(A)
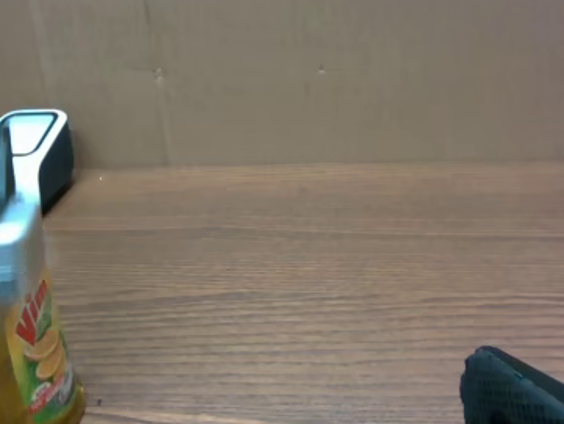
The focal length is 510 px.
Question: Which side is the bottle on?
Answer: left

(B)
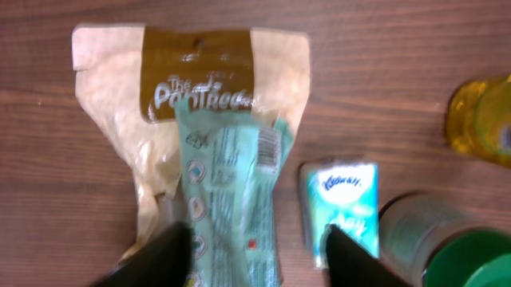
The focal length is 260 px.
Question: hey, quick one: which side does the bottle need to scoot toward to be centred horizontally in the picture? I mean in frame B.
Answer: left

